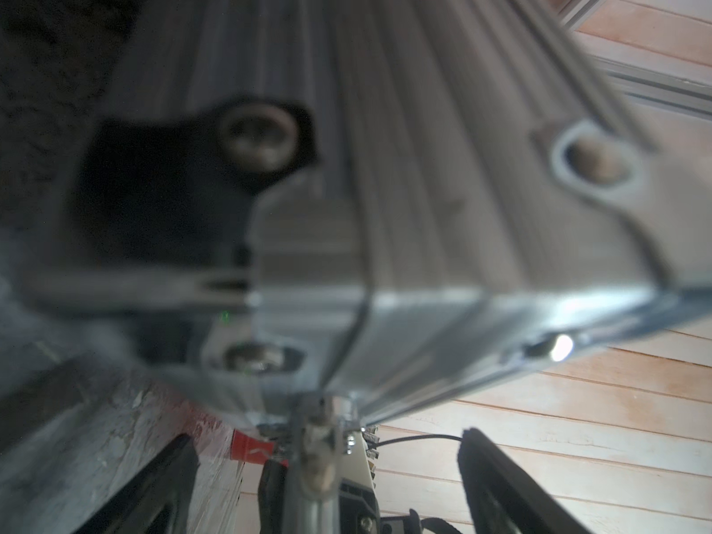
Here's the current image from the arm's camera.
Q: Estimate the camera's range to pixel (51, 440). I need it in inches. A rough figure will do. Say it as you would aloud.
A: three inches
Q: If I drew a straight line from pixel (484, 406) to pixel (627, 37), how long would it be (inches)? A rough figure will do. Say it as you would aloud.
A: twenty-four inches
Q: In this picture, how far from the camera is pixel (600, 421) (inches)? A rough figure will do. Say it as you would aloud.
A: twenty-four inches
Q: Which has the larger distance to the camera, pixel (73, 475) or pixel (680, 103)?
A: pixel (680, 103)
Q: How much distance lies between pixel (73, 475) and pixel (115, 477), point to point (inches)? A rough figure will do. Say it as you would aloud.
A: one inch
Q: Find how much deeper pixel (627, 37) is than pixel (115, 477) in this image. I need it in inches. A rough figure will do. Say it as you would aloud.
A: sixteen inches
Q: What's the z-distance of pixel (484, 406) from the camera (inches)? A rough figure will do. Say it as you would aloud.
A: twenty-three inches
